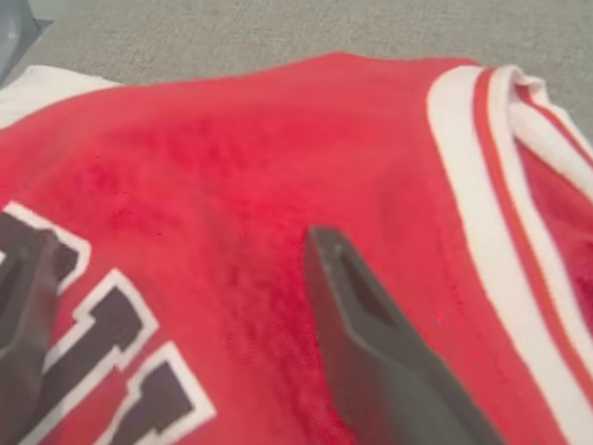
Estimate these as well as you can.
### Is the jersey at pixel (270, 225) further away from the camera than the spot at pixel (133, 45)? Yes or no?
no

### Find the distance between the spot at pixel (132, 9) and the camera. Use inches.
12.0 inches

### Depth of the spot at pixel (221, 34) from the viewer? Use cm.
28.0 centimetres

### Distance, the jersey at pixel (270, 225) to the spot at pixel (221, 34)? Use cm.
18.3 centimetres

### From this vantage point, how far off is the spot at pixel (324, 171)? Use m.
0.130 metres

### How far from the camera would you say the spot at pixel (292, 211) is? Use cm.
12.4 centimetres

